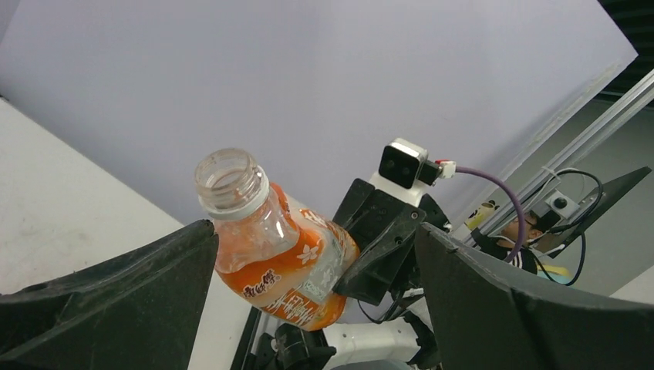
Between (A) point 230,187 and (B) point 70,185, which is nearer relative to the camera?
(A) point 230,187

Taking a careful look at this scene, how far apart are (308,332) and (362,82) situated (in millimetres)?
482

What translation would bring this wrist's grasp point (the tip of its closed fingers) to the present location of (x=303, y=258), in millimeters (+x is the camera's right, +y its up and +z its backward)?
(-8, -26, -58)

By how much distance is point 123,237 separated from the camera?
593 millimetres

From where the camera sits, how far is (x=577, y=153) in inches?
27.14

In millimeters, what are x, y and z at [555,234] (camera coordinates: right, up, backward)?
(477, -94, -684)

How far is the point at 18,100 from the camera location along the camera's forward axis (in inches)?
27.54

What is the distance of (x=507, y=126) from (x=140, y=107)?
78.4 cm

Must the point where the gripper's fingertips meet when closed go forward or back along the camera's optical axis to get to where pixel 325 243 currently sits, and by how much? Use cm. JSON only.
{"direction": "forward", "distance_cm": 7.7}

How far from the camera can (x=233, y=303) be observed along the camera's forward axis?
2.159 feet

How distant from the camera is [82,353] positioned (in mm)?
70

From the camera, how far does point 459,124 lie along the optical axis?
71.4 centimetres

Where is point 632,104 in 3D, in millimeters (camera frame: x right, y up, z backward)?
(598, 165, -641)

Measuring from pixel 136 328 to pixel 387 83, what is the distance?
67.3 cm

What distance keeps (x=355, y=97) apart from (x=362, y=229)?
43.8 centimetres

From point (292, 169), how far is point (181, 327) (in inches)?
25.11

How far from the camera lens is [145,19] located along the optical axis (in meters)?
0.644

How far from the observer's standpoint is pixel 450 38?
654 mm

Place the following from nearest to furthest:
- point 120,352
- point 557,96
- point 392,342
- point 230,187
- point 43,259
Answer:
1. point 120,352
2. point 230,187
3. point 43,259
4. point 392,342
5. point 557,96

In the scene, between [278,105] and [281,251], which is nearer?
[281,251]

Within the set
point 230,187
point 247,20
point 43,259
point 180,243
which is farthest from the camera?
point 247,20

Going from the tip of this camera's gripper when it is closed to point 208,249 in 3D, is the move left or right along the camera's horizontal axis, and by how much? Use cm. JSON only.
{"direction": "left", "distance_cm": 4.4}

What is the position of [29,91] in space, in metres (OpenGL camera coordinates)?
(-0.621, 0.206, -0.693)

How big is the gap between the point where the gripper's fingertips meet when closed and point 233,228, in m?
0.051

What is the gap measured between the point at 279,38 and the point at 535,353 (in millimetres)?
689

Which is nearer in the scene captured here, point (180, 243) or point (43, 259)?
point (180, 243)

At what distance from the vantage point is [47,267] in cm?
46.4
